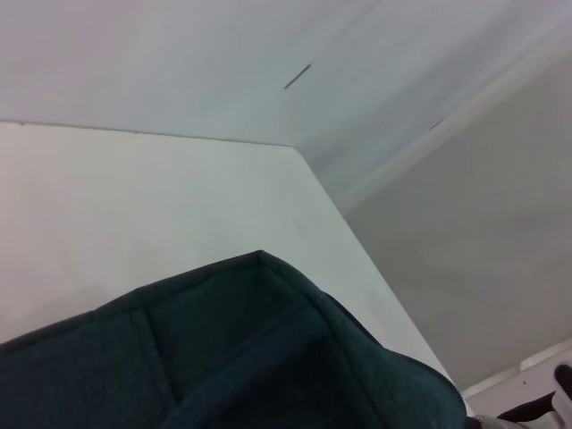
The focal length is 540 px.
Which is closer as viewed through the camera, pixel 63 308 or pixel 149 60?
pixel 63 308

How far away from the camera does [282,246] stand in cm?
66.9

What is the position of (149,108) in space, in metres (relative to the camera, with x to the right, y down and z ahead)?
(-0.128, -0.107, 0.538)

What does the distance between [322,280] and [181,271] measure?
0.249 m

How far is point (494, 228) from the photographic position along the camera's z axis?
1.520m

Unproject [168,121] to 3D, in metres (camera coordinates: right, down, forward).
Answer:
(-0.120, -0.102, 0.583)

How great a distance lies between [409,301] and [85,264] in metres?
1.348

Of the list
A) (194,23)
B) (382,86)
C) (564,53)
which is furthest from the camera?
(564,53)

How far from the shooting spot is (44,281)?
14.98 inches

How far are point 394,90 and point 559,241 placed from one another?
858mm

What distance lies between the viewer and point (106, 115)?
0.510 metres

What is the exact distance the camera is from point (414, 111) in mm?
1063

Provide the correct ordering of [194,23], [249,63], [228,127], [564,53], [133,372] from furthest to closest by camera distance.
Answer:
[564,53]
[228,127]
[249,63]
[194,23]
[133,372]

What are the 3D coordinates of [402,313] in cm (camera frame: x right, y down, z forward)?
(18.8, 14.8, 84.3)

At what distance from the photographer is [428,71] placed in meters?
0.890

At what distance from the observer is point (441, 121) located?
4.178ft

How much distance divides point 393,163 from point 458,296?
1.529 ft

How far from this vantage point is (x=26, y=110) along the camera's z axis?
1.450ft

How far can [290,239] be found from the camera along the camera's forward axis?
0.694 m

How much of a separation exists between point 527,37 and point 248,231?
0.718 m

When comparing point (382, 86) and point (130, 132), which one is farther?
point (382, 86)

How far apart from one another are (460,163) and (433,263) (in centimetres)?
29.9

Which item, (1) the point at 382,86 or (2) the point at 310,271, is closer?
(2) the point at 310,271
